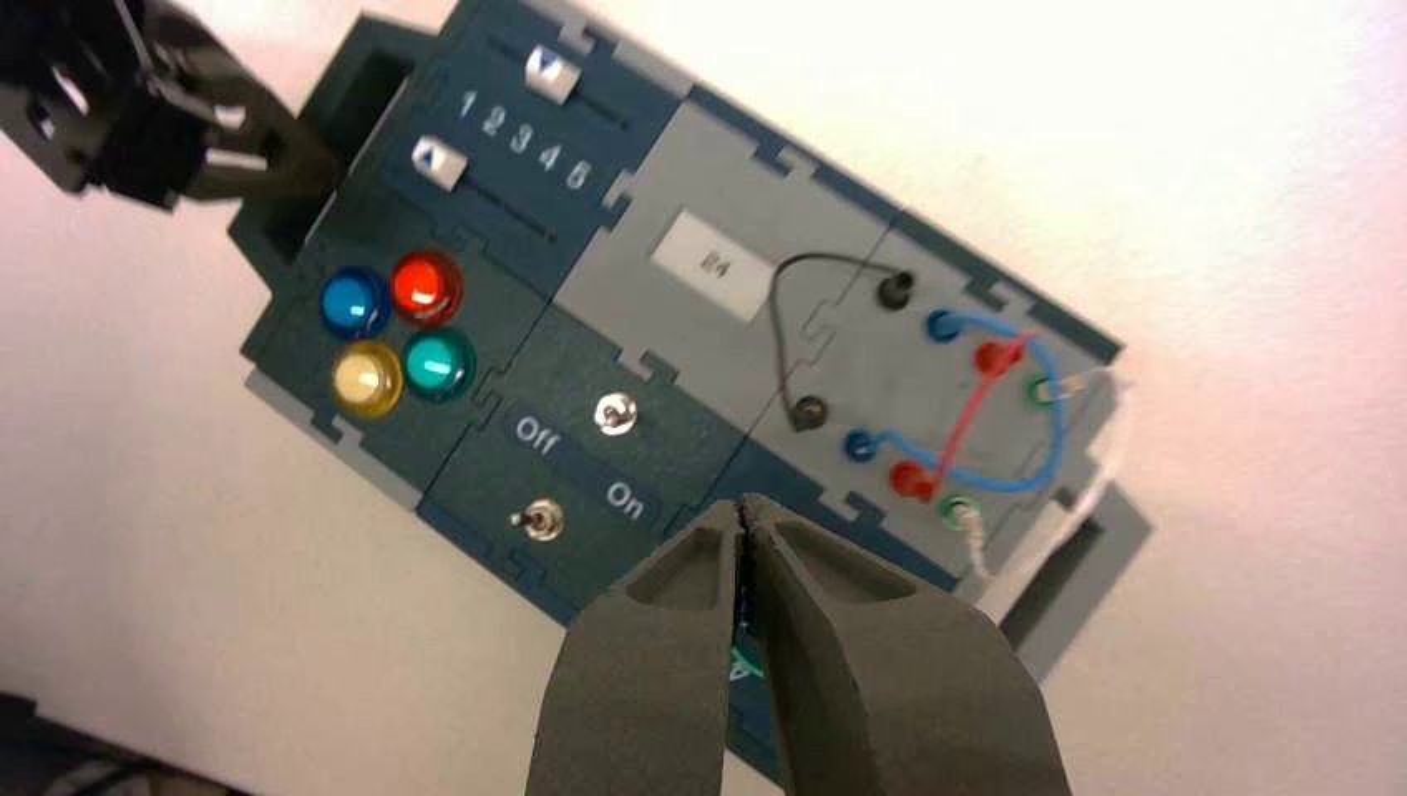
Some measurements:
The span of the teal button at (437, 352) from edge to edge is 1.1 inches.
